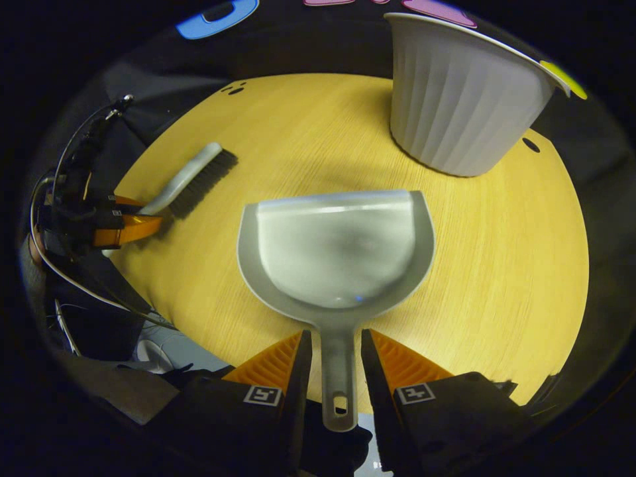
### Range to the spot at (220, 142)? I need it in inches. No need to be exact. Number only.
13

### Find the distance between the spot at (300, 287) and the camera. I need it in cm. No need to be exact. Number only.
20

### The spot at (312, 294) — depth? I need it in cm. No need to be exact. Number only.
20

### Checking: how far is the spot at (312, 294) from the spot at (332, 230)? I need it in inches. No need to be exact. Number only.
3

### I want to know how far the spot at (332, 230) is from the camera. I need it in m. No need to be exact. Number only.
0.22

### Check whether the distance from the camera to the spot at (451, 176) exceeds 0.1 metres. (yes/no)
yes

